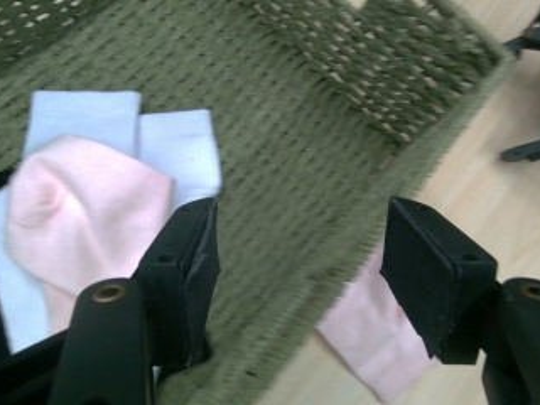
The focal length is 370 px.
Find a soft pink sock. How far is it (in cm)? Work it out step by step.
Pixel: (91, 199)
Endpoints: (19, 264), (144, 164)
Size in the image = √((144 − 19)² + (264 − 164)²) = 160 px
Physical size ≈ 8.2 cm
Depth = focal length × physical size / size in the image = 370 × 8.2 / 160 = 19.0 cm
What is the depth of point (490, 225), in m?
0.300
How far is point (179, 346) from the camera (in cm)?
7.4
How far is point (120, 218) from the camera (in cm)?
19.8
